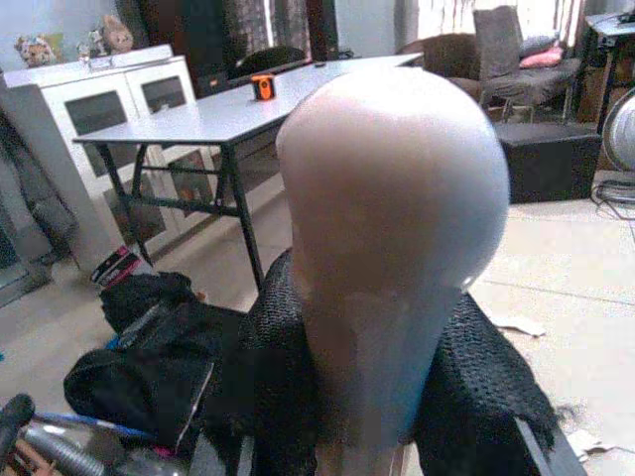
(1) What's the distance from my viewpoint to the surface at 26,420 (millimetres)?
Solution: About 682 millimetres
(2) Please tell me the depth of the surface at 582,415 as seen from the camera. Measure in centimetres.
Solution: About 94.8 centimetres
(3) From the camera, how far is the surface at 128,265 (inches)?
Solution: About 46.4 inches
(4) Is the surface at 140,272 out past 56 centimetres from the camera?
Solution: Yes
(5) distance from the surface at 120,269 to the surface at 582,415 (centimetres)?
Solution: About 125.9 centimetres
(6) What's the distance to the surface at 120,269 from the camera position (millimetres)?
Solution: About 1171 millimetres
